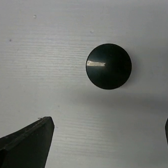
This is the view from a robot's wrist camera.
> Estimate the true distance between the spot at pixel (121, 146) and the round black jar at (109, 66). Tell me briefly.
Close to 9.9 cm.
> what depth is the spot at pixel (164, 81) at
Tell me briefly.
Roughly 21.1 cm from the viewpoint.
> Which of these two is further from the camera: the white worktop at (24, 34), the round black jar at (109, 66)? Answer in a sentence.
The white worktop is further away.
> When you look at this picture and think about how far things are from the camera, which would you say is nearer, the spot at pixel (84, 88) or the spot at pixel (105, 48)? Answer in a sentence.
Pretty sure it's the spot at pixel (105, 48).
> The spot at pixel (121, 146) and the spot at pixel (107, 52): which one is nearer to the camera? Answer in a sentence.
I'd say the spot at pixel (107, 52).
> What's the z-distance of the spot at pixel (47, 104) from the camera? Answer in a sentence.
It's about 23.5 cm away.
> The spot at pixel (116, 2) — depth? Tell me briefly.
About 21.3 cm.
